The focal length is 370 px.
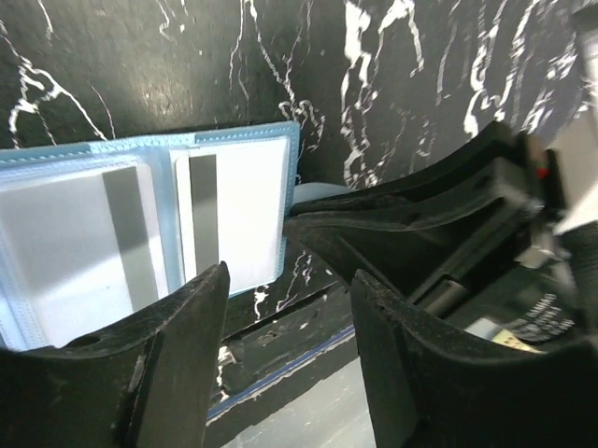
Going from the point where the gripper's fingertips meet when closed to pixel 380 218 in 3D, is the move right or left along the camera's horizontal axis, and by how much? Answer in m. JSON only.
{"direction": "right", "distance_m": 0.043}

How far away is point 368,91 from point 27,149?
6.89 inches

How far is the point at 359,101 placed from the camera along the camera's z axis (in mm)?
218

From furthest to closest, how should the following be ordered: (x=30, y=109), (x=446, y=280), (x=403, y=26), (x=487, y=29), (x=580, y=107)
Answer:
(x=580, y=107)
(x=487, y=29)
(x=403, y=26)
(x=446, y=280)
(x=30, y=109)

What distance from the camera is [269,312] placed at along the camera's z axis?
0.861 feet

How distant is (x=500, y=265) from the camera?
14.7 centimetres

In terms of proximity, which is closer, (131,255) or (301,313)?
(131,255)

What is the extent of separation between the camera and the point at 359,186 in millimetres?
256

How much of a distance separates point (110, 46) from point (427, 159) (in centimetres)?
23.7

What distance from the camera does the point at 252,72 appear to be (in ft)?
0.555

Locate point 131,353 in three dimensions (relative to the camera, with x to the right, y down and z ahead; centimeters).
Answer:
(-2.7, 2.1, 6.1)

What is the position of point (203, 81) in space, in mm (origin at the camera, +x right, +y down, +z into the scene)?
(-39, -63, 158)

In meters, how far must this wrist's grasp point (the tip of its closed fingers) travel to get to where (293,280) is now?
0.114

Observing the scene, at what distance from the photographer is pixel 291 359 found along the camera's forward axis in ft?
1.036

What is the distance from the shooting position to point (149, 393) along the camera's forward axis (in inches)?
2.65

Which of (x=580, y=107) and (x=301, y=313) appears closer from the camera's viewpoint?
(x=301, y=313)

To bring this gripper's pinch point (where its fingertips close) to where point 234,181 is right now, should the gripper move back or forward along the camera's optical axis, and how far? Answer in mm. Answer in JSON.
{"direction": "forward", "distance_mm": 30}

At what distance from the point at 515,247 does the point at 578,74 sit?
38.6 cm

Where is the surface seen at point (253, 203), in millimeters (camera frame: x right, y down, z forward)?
(-20, -12, 192)

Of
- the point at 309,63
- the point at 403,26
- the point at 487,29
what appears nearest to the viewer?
the point at 309,63

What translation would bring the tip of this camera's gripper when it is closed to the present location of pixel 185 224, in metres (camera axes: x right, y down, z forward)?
(-0.049, -0.020, 0.025)

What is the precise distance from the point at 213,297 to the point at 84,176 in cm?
7.2

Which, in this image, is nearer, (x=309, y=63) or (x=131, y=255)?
(x=131, y=255)

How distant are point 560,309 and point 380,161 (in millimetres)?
142

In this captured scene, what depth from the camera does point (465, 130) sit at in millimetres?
308

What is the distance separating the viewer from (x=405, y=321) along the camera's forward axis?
8.7cm

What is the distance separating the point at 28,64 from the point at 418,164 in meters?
0.251
